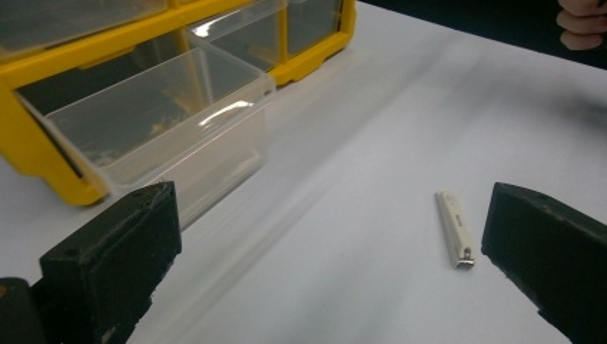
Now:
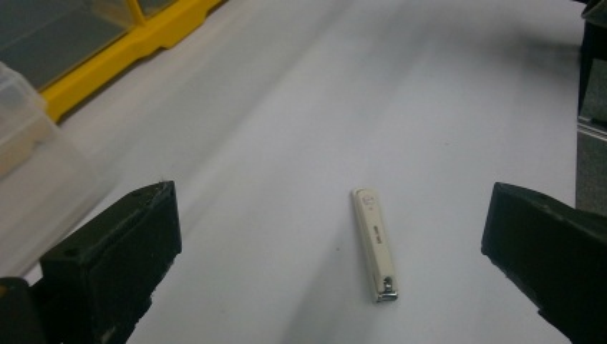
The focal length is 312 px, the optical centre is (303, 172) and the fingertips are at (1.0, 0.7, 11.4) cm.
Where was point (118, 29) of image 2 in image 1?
[268, 64]
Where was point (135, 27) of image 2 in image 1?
[279, 65]
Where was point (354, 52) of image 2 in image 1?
[436, 96]
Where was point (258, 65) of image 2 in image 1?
[362, 99]
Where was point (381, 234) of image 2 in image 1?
[461, 220]
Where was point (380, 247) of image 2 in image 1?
[461, 228]
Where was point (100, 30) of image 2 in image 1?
[259, 64]
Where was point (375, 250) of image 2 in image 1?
[457, 230]
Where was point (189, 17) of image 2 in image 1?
[312, 62]
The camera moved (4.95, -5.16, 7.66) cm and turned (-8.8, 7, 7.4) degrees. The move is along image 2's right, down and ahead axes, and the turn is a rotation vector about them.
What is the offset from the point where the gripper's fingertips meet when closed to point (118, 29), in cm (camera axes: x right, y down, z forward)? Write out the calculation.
Same point in image 1: (268, 64)
Lens distortion: small
With the camera's turn undone = (268, 64) rotated by (8.8, -7, -7.4) degrees = (206, 12)
Disparity in x = 206 - 118 = 88 px
Pixels from centre = 206 - 303 = -97 px
Depth = (focal length * move right - pixels from centre * move ahead) / disparity = (312 * 4.95 - (-97) * 7.66) / 88 = (1544.4 - (-743.02)) / 88 = 2287.42 / 88 = 26.0 cm
Right of the camera ~ -15.7 cm
Down from the camera ~ -12.0 cm
Offset = (right, down, depth) - fingertips = (-15.7, -12.0, 26.0) - (1.0, 0.7, 11.4) = (-16.7, -12.7, 14.6) cm
Is that point where the fingertips would close? no
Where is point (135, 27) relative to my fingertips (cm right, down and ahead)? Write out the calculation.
Same point in image 1: (279, 65)
Lens distortion: small
With the camera's turn undone = (279, 65) rotated by (8.8, -7, -7.4) degrees = (219, 12)
Disparity in x = 219 - 135 = 84 px
Pixels from centre = 219 - 303 = -84 px
Depth = (focal length * move right - pixels from centre * move ahead) / disparity = (312 * 4.95 - (-84) * 7.66) / 84 = (1544.4 - (-643.44)) / 84 = 2187.84 / 84 = 26.0 cm
Right of the camera ~ -14.2 cm
Down from the camera ~ -12.2 cm
Offset = (right, down, depth) - fingertips = (-14.2, -12.2, 26.0) - (1.0, 0.7, 11.4) = (-15.2, -12.9, 14.6) cm
Is that point where the fingertips would close? no
